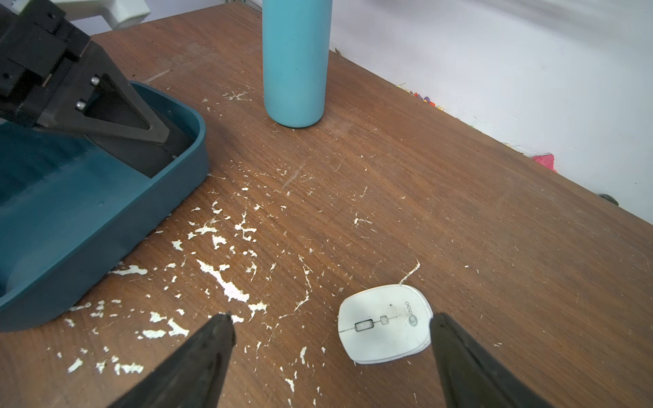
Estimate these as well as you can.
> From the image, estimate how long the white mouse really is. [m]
0.092 meters
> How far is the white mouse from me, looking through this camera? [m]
0.218 meters
